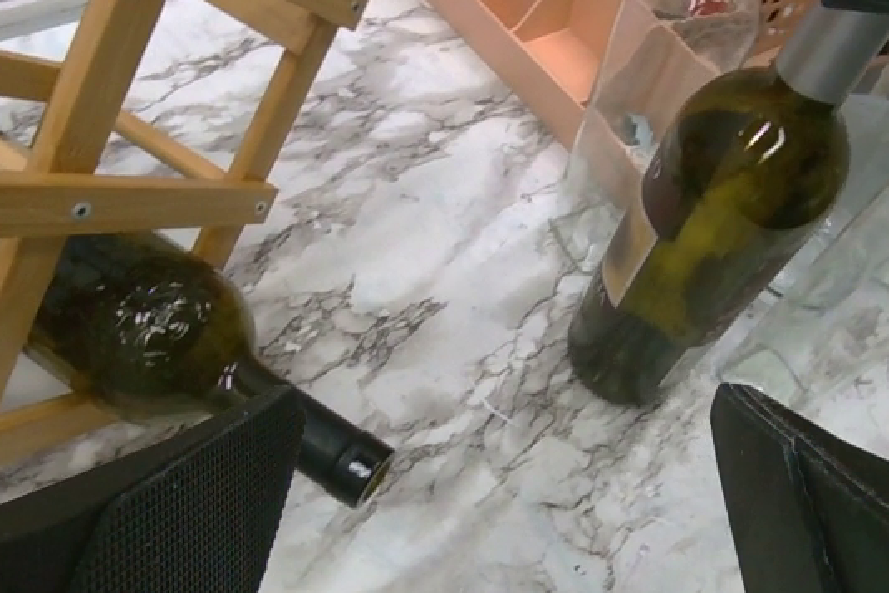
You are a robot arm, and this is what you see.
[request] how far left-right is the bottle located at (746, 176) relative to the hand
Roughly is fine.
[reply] 87 millimetres to the right
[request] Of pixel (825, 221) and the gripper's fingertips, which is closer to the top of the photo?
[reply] pixel (825, 221)
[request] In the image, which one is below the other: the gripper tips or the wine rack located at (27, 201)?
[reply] the gripper tips
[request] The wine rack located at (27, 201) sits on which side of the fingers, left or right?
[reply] left
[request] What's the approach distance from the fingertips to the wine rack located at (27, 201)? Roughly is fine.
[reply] roughly 90 millimetres
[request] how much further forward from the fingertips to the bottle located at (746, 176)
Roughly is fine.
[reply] roughly 131 millimetres
